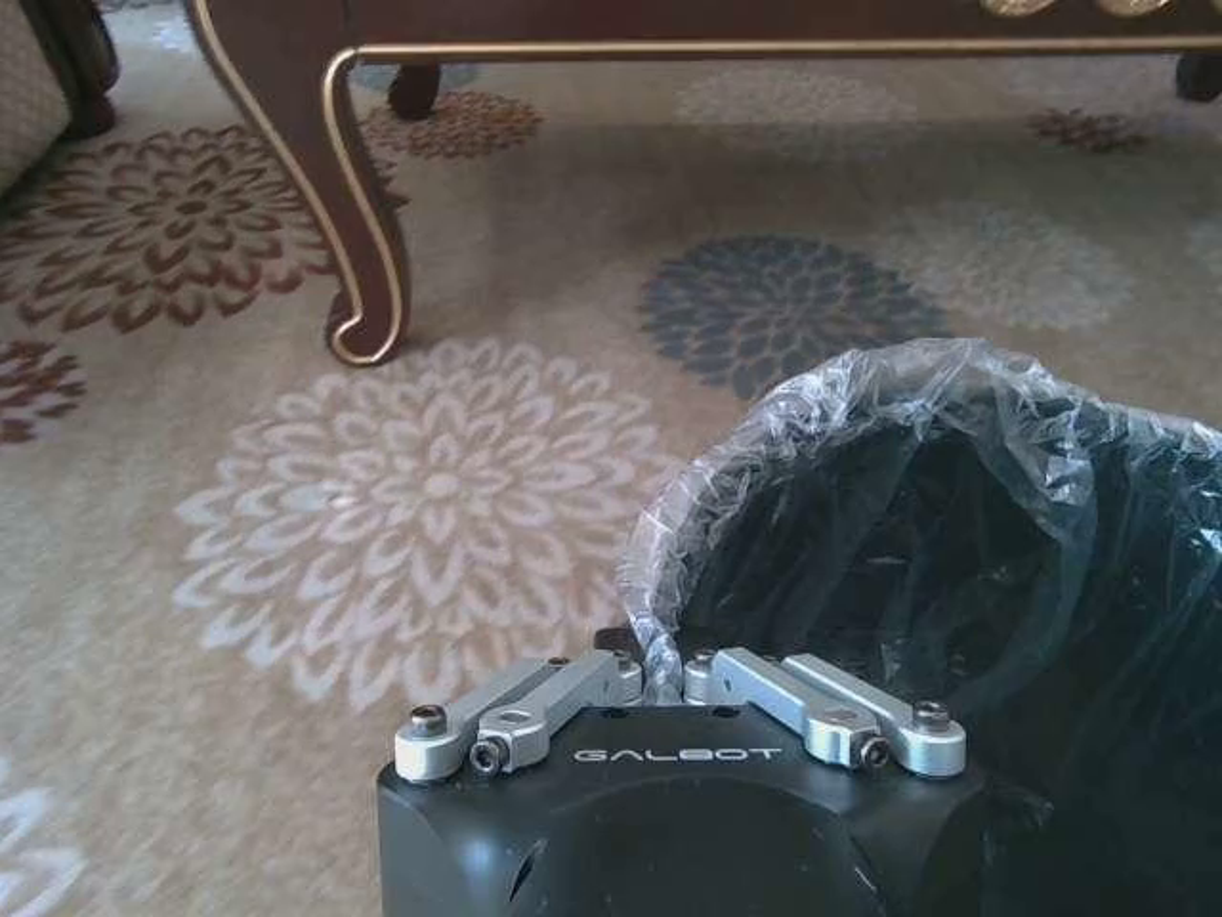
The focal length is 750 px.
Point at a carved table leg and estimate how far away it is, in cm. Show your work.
Location: (417, 85)
Endpoints: (388, 92), (438, 92)
Size in pixels = 438 - 388 = 50 px
Actual size ~ 8.4 cm
Depth = focal length * actual size / size in pixels = 750 * 8.4 / 50 = 126.0 cm
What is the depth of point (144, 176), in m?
1.104
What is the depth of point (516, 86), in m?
1.418
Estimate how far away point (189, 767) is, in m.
0.506
